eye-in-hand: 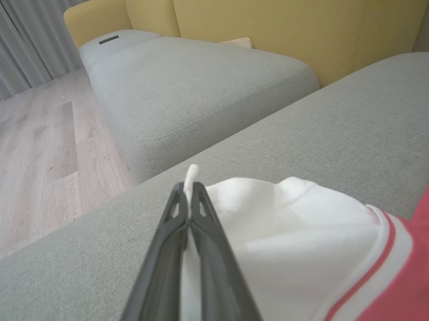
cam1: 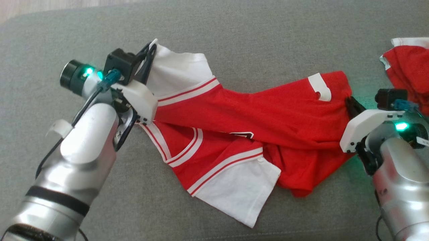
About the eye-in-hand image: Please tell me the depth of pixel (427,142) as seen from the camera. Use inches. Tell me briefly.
Pixel (427,142) sits about 10.5 in away.
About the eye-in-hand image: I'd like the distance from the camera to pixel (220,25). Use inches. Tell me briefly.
Around 39.2 in.
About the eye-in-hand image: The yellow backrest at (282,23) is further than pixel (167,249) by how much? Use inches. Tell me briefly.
It's 25.7 in deeper.
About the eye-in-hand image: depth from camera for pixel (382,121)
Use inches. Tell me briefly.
12.3 in.
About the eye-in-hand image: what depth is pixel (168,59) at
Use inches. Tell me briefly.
Depth: 31.4 in.
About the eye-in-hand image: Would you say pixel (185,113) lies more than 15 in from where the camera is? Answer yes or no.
Yes
